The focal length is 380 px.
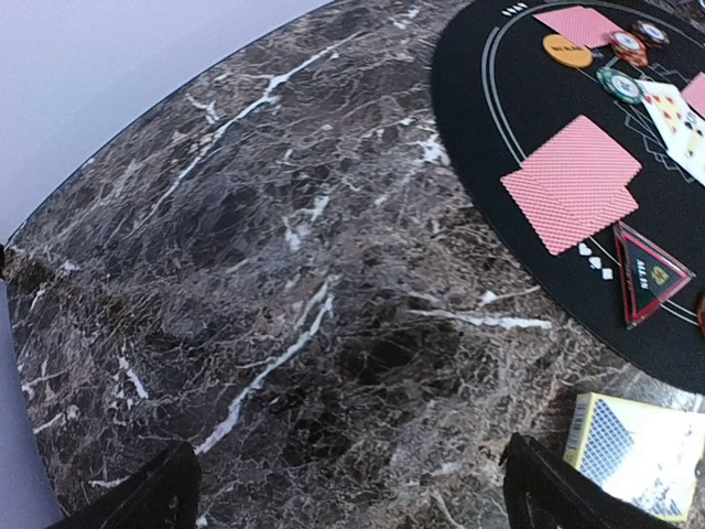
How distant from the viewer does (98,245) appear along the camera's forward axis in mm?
280

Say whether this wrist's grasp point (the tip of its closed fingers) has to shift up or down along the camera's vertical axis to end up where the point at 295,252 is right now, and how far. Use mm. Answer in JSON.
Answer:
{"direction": "up", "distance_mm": 62}

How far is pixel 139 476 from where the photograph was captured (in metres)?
0.069

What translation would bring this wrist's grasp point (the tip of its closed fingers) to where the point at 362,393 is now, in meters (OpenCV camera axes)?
(0.009, 0.017, 0.109)

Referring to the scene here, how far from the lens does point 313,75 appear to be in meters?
0.308

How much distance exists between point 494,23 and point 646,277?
27.7 cm

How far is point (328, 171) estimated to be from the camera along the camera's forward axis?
26.2cm

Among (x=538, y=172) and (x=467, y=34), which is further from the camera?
(x=467, y=34)

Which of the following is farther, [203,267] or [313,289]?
[203,267]

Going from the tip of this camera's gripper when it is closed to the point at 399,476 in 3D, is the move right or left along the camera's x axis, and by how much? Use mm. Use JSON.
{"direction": "right", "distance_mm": 28}

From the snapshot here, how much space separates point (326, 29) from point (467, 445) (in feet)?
1.258

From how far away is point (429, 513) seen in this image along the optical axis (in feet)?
0.554

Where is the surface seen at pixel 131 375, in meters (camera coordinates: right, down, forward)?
(-0.148, 0.076, 0.229)

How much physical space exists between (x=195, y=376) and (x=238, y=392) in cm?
3.3

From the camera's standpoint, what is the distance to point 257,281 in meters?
0.239

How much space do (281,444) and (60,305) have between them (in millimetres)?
232

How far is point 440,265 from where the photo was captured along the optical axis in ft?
0.728

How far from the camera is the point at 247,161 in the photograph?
280 mm

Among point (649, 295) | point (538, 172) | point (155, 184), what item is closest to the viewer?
point (649, 295)

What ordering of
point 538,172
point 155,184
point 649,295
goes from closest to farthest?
point 649,295
point 538,172
point 155,184

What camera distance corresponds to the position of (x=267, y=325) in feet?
0.743

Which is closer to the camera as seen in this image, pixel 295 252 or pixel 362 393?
pixel 362 393

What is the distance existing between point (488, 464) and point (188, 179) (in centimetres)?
29.3

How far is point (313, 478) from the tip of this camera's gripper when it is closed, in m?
0.115

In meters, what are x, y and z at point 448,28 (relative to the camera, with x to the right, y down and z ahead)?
(0.103, -0.230, 0.307)

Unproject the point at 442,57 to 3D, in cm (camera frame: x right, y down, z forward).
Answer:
(8.7, -18.2, 29.0)

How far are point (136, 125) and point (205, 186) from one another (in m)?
0.147
